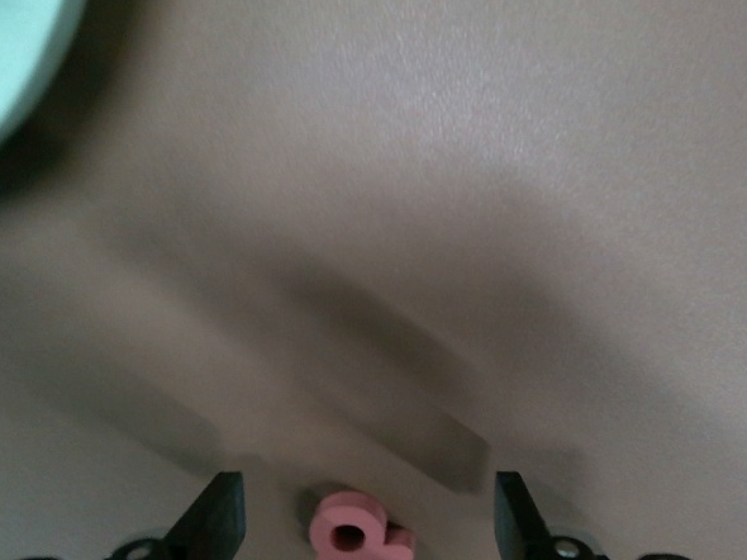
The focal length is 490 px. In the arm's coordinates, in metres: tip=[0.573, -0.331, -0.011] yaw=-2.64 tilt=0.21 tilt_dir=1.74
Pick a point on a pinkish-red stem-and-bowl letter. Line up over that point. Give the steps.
Pinkish-red stem-and-bowl letter: pixel (358, 535)
Going straight down, the gripper lands at: (369, 487)
Gap right in the picture ≈ -0.004 m
Gap up in the picture ≈ -0.017 m
Picture right, in the arm's axes = (cos(yaw), sin(yaw)) = (cos(-2.64), sin(-2.64)) = (-0.877, -0.481)
Picture up, in the arm's axes = (-sin(yaw), cos(yaw)) = (0.481, -0.877)
Move = gap right × picture right + gap up × picture up = -0.004 × (-0.877, -0.481) + (-0.017) × (0.481, -0.877) = (-0.005, 0.017) m
New position = tip + move = (0.573, -0.331) + (-0.005, 0.017) = (0.568, -0.314) m
Length of the move = √((-0.005)² + 0.017²) = 0.018 m
Lined up before the move (within 0.02 m)? 0.018 < 0.02, so yes
